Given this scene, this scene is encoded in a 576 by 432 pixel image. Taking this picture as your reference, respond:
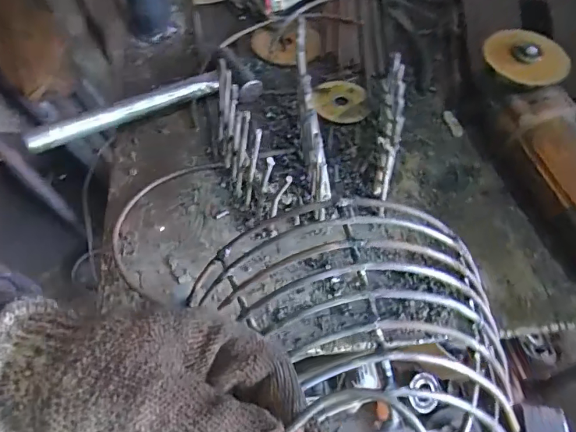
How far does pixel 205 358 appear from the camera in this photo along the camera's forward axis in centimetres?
21.0

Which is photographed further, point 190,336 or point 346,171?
point 346,171

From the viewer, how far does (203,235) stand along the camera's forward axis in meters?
0.428

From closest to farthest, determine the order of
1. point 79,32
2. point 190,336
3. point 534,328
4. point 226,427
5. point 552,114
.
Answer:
point 226,427
point 190,336
point 534,328
point 552,114
point 79,32

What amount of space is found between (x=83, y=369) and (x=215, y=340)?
0.056 meters

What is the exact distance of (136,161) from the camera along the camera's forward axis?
472 millimetres

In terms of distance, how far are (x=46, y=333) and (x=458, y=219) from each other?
1.234 feet

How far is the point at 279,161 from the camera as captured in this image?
1.567ft

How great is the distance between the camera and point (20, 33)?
85.4 centimetres

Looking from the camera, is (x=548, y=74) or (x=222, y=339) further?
(x=548, y=74)

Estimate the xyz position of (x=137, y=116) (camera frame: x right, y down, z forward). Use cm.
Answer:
(-15.9, -10.5, 48.4)

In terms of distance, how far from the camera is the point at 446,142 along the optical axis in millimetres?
513

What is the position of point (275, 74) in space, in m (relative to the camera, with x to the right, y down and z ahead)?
(-0.015, -0.171, 0.557)

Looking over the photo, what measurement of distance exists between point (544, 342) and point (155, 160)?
3.694ft

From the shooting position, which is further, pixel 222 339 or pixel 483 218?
pixel 483 218

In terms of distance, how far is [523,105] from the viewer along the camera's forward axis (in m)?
0.442

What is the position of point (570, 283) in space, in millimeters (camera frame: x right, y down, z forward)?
(254, 60, 412)

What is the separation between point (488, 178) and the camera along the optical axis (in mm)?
478

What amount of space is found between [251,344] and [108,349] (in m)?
0.063

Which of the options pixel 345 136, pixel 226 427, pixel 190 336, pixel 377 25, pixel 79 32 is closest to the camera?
pixel 226 427

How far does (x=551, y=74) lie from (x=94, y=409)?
1.568 feet

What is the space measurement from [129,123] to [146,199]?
104 millimetres

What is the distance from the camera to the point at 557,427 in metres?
1.052
